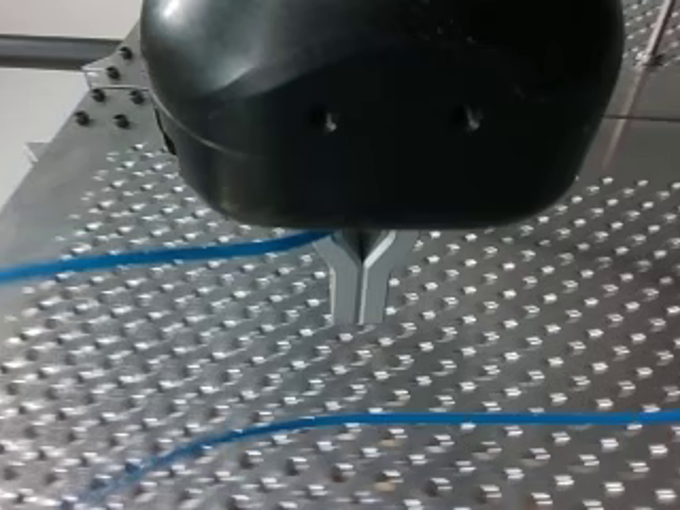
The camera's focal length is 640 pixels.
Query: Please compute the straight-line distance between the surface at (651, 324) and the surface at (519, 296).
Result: Approximately 0.064 m
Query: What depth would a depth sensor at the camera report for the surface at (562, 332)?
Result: Approximately 0.323 m
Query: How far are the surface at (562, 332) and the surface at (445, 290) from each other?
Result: Approximately 0.060 m
